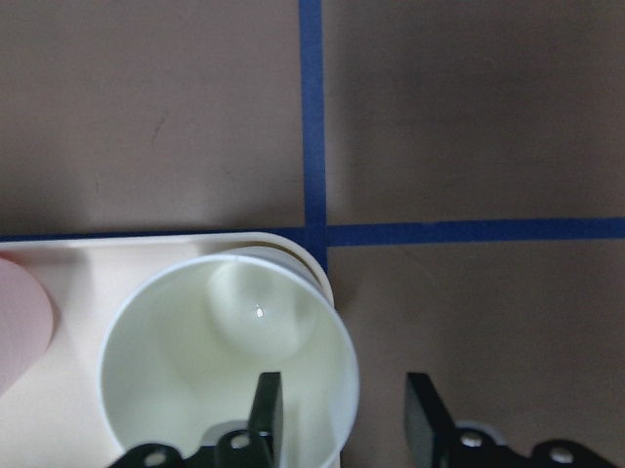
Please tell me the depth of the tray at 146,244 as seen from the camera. Around 20.7 cm.
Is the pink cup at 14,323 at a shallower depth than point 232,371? yep
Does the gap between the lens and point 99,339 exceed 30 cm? nope
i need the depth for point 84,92 Approximately 19.9 cm.
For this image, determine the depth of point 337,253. Close to 21.0 cm.
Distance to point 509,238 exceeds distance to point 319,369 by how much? My estimate is 2.7 cm.
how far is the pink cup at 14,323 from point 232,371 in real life ~9.1 cm
